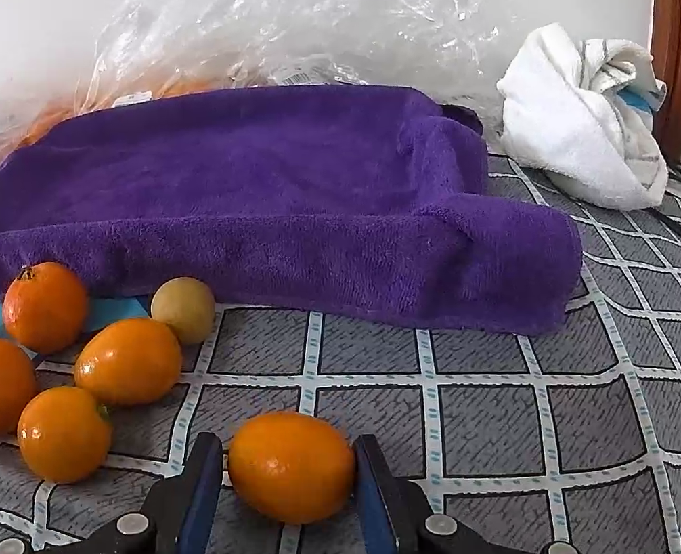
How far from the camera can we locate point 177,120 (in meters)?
0.322

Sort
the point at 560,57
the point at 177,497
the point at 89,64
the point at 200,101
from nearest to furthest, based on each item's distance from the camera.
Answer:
the point at 177,497, the point at 560,57, the point at 200,101, the point at 89,64

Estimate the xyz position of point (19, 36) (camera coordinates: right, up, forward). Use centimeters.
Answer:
(-40.4, 35.2, 36.6)

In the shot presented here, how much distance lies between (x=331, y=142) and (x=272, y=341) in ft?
0.614

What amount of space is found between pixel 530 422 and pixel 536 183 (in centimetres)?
18.6

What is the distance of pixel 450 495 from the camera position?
0.110 m

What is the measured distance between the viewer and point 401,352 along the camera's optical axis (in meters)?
0.154

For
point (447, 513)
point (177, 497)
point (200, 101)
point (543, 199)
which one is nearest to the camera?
point (177, 497)

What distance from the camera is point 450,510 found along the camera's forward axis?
0.351ft

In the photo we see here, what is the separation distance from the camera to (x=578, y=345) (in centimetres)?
15.4

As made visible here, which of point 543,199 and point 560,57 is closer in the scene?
point 543,199

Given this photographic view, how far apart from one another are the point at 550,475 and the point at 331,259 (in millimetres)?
111

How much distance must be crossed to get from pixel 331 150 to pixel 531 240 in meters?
0.178

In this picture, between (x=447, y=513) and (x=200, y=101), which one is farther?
(x=200, y=101)

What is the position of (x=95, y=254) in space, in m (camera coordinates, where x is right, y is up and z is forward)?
(-0.110, 0.013, 0.167)

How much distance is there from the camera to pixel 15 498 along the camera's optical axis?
9.8 cm

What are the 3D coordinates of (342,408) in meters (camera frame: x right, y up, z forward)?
(0.001, -0.044, 0.136)

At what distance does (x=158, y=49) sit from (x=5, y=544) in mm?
465

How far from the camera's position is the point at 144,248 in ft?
0.540

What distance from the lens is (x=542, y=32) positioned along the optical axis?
0.937ft

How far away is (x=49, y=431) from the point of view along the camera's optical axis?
3.97 inches

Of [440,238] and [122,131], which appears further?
[122,131]

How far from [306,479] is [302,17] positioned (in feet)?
1.364
